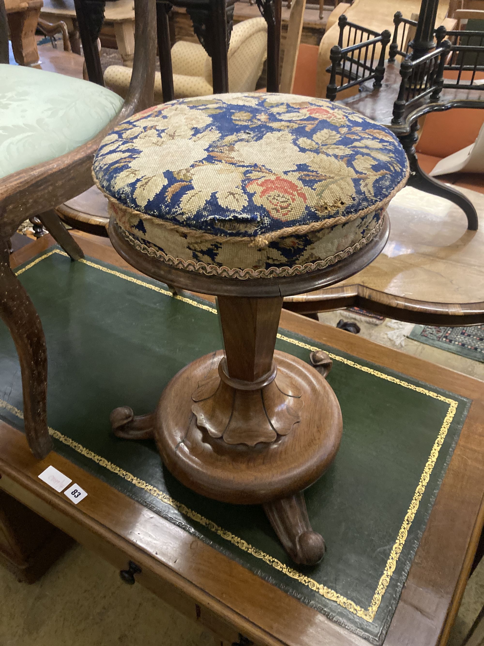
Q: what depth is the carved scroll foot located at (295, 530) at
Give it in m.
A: 0.878m
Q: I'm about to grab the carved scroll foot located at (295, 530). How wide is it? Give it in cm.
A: 4.7cm
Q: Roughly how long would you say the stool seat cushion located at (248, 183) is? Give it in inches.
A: 12.2in
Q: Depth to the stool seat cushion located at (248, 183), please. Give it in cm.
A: 62.1cm
